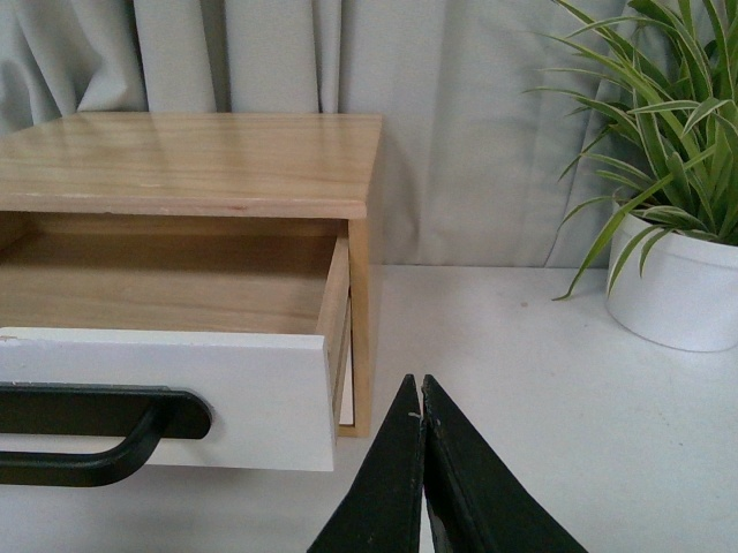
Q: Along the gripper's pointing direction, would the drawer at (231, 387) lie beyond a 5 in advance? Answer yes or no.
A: no
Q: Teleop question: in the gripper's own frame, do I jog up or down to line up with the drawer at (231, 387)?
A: You'd move down.
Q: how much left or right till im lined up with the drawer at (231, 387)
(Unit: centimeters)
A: Approximately 6.5 cm to the left.
